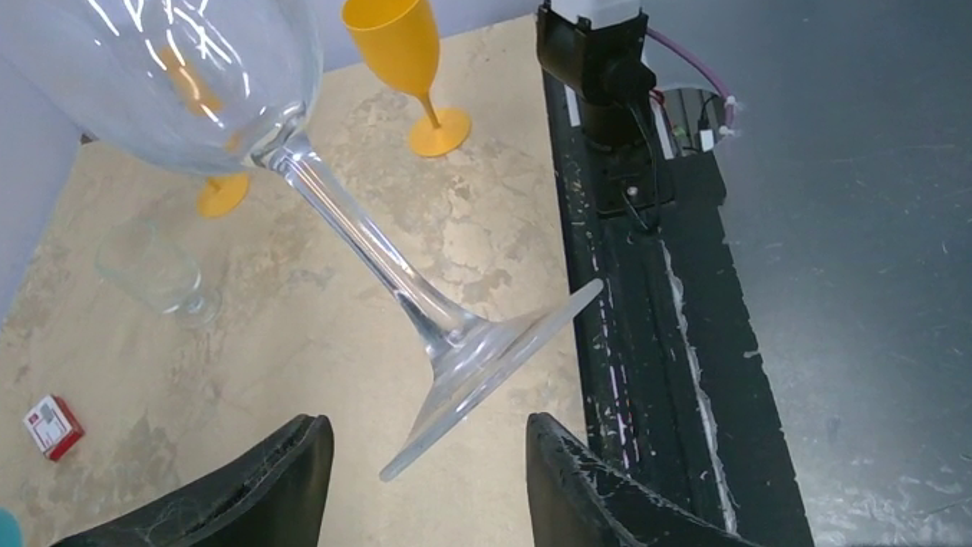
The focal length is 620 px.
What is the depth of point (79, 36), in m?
0.133
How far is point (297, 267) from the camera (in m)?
0.657
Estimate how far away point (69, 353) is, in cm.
69.7
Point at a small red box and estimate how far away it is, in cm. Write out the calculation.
Position in the image: (49, 421)
Opposite edges: (36, 441), (70, 411)
Apparent size = sqrt((70 - 36)**2 + (441 - 411)**2) = 45 px
Actual size ~ 4.4 cm
Distance = focal length * actual size / apparent size = 620 * 4.4 / 45 = 60.6 cm
